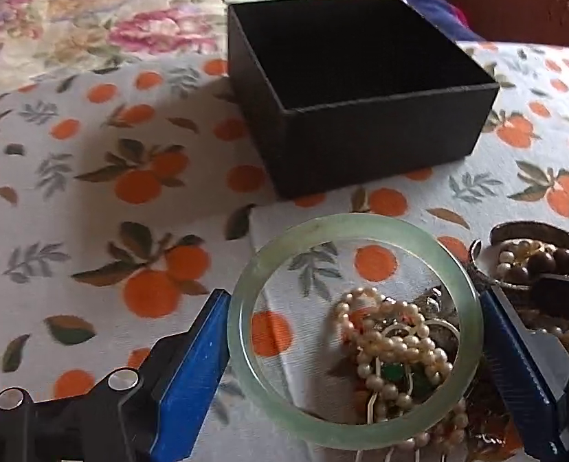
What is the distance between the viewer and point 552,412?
0.063m

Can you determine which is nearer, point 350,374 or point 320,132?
point 350,374

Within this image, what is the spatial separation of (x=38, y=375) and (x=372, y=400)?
14.0 cm

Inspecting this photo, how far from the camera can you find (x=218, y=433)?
14.7 cm

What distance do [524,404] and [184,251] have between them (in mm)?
159

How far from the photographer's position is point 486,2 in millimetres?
1433

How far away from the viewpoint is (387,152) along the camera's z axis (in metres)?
0.212

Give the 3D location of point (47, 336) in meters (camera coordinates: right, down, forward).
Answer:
(-0.108, 0.049, 0.166)

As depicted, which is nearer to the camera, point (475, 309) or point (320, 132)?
point (475, 309)

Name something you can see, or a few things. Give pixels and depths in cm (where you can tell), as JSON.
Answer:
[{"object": "pale green jade bangle", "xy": [288, 422]}, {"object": "tangled pearl necklace", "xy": [398, 352]}, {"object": "orange-print bedspread", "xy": [35, 241], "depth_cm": 19.6}]

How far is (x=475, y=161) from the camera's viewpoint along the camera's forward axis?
0.797ft

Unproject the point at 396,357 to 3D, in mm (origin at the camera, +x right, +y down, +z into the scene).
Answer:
(41, 49, 151)

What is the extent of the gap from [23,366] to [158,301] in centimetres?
7.4

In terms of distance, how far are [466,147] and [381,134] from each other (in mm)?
72

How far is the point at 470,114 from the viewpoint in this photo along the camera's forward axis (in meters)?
0.210

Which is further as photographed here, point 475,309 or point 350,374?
point 350,374

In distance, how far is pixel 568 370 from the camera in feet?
0.233

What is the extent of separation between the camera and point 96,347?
165 mm
